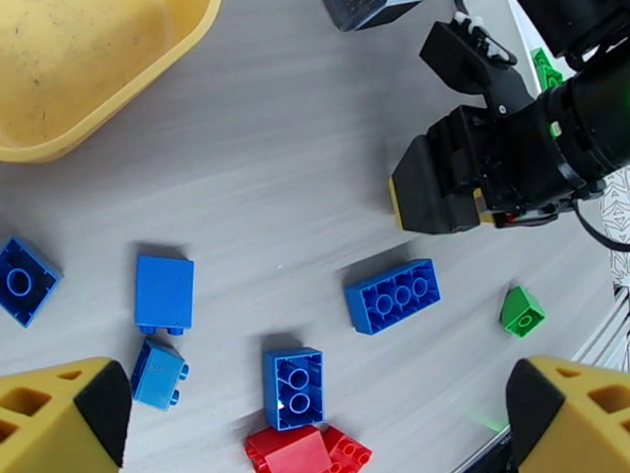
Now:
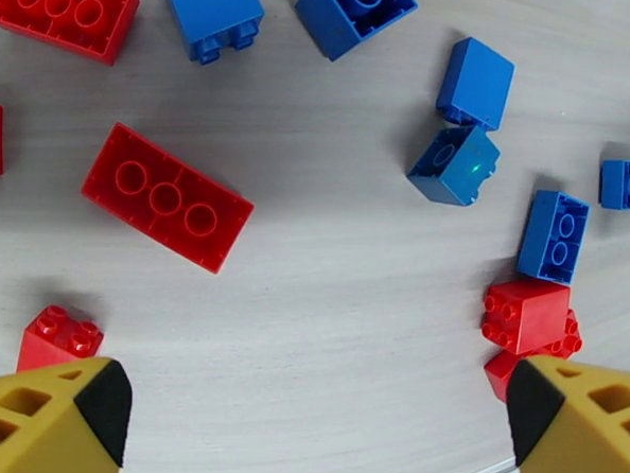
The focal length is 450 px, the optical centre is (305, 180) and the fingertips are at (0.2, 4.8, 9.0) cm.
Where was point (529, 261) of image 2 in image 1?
[272, 415]
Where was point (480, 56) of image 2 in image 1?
[154, 268]
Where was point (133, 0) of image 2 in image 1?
out of view
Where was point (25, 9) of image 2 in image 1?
out of view
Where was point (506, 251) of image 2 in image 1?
[252, 407]
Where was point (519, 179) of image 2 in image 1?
[242, 347]
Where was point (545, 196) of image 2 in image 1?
[268, 359]
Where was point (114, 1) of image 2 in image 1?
out of view
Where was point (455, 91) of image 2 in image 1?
[137, 311]
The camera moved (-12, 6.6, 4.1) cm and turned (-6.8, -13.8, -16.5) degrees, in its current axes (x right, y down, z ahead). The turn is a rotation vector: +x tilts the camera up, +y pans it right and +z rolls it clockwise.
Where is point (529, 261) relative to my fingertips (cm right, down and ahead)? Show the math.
In image 1: (272, 415)
Lens distortion: too large to triangulate
Estimated depth ≈ 22.2 cm
Right of the camera ≈ 12.5 cm
Down from the camera ≈ 4.5 cm
Offset = (right, down, depth) - fingertips = (12.5, 4.5, 22.2) - (0.2, 4.8, 9.0) = (12.3, -0.3, 13.2) cm
Between the fingers? no
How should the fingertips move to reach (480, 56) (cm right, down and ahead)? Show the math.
In image 1: (154, 268)
Lens distortion: too large to triangulate
Estimated depth ≈ 20.6 cm
Right of the camera ≈ 8.8 cm
Down from the camera ≈ -6.2 cm
Offset = (right, down, depth) - fingertips = (8.8, -6.2, 20.6) - (0.2, 4.8, 9.0) = (8.6, -11.0, 11.6) cm
Between the fingers? no
